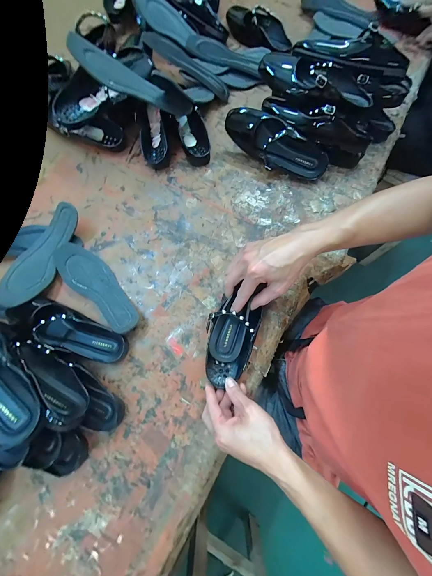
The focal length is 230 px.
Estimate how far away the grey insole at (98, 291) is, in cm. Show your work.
Edge pixels: (59, 248), (138, 324)
Real size: about 20.8 cm
Apparent size = sqrt((138 - 59)^2 + (324 - 248)^2) = 110 px
Distance = focal length * real size / apparent size = 230 * 20.8 / 110 = 43.5 cm
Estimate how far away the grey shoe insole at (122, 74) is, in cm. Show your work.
Edge pixels: (67, 47), (192, 110)
Real size: about 26.9 cm
Apparent size = sqrt((192 - 67)^2 + (110 - 47)^2) = 140 px
Distance = focal length * real size / apparent size = 230 * 26.9 / 140 = 44.2 cm
